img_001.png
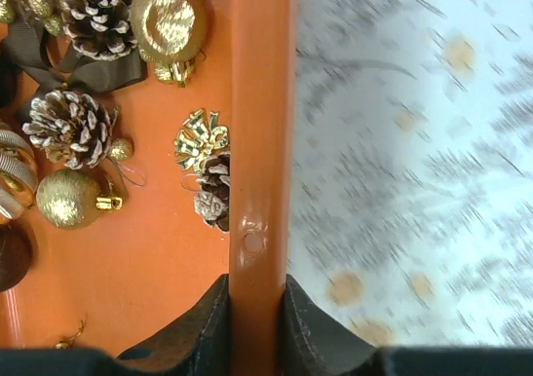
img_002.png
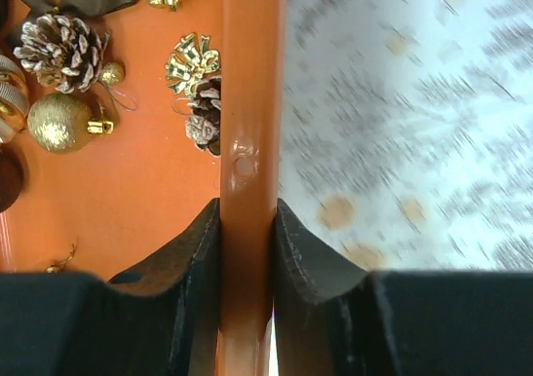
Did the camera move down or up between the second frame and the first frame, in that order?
Up

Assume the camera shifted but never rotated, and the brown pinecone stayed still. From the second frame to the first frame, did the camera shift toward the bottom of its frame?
No

